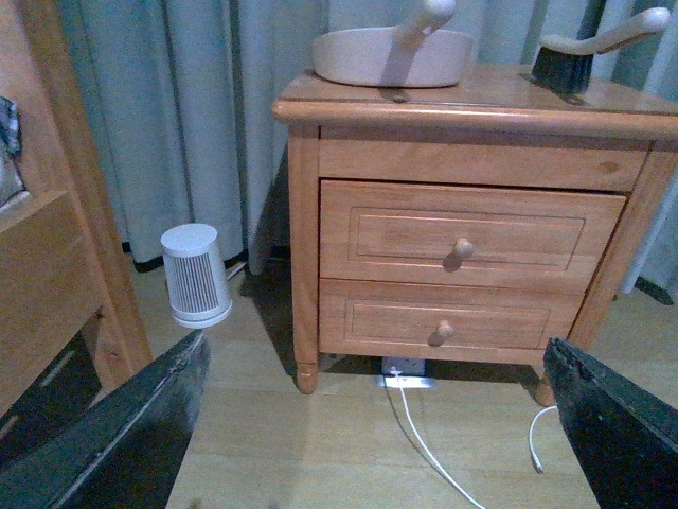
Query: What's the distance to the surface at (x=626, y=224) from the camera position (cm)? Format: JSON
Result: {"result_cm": 51.3}
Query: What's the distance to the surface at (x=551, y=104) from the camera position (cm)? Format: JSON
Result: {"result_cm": 47.6}
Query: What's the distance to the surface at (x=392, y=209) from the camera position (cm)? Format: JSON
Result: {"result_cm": 52.3}
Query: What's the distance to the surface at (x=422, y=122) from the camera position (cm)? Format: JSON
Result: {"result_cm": 46.1}
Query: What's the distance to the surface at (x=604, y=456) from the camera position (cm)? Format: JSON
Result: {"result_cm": 8.2}
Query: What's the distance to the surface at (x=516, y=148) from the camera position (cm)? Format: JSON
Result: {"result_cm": 47.9}
